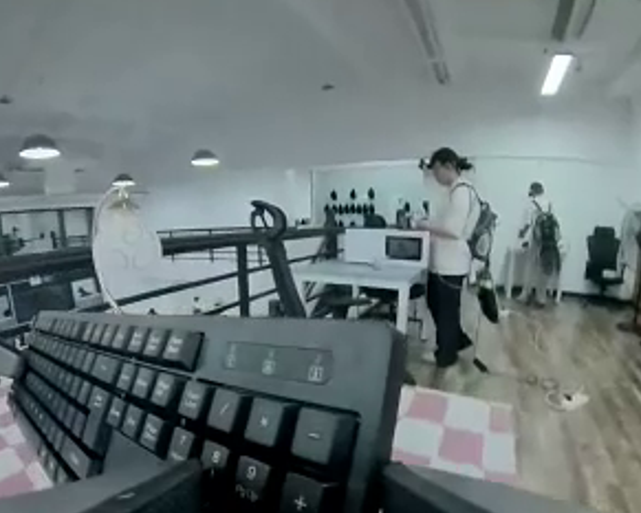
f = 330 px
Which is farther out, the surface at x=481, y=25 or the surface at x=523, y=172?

surface at x=523, y=172

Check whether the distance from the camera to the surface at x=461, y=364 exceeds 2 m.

yep

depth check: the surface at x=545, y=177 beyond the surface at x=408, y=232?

yep

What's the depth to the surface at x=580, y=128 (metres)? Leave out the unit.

4.71

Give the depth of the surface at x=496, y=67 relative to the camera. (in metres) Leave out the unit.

4.75

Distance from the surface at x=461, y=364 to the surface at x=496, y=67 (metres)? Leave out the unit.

4.75

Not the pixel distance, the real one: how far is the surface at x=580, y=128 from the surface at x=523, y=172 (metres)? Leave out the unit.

1.21

